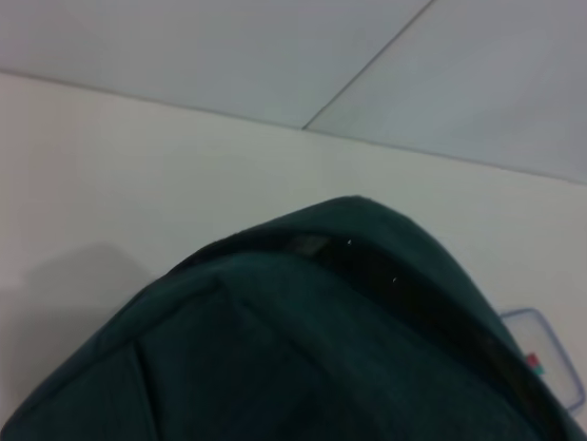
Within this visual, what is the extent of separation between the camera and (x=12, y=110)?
1.315 feet

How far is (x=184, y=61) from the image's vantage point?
45.1 cm

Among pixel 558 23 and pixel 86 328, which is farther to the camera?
pixel 558 23

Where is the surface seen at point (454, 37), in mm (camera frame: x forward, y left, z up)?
(517, -128, 146)

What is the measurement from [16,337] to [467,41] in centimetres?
40.0

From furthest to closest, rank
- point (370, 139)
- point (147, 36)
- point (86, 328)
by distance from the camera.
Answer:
1. point (370, 139)
2. point (147, 36)
3. point (86, 328)

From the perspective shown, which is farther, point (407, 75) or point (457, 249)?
point (457, 249)

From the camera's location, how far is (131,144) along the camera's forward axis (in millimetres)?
447

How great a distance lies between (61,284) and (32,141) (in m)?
0.10

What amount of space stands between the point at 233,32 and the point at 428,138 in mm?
293

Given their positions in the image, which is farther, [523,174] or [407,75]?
[523,174]

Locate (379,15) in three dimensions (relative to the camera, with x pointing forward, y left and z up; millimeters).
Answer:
(467, -62, 148)

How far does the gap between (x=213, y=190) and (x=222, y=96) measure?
0.08 meters

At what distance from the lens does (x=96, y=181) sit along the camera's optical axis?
412 millimetres

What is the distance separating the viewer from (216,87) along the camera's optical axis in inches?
19.19

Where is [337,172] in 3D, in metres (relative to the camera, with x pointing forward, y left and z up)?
(0.583, -0.040, 0.044)

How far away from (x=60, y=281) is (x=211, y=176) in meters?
0.15

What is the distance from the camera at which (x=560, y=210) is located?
0.84 metres

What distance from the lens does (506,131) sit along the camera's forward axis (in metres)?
0.70

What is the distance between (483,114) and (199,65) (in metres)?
0.32

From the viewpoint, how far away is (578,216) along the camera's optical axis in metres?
0.87

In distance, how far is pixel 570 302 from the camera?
2.411 feet

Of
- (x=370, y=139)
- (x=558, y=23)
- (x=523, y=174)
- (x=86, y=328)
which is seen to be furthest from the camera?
(x=523, y=174)
